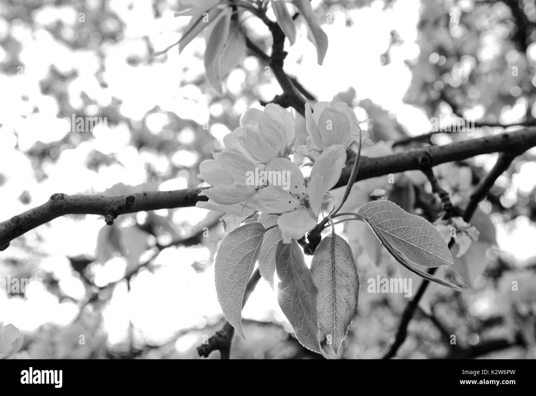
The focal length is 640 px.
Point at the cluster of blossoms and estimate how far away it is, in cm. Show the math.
Location: (273, 158)
Edges: (198, 206), (356, 124)
Size in pixels = √((356 − 198)² + (206 − 124)²) = 178 px
Actual size ≈ 8.3 cm
Depth = focal length × actual size ÷ size in pixels = 640 × 8.3 ÷ 178 = 29.8 cm
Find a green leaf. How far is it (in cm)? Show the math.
Location: (335, 288)
Edges: (333, 236), (337, 351)
Size in pixels = √((337 − 333)² + (351 − 236)²) = 115 px
Actual size ≈ 5.4 cm
Depth = focal length × actual size ÷ size in pixels = 640 × 5.4 ÷ 115 = 30.1 cm
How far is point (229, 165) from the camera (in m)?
0.300
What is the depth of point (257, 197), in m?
0.283
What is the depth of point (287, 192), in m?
0.285
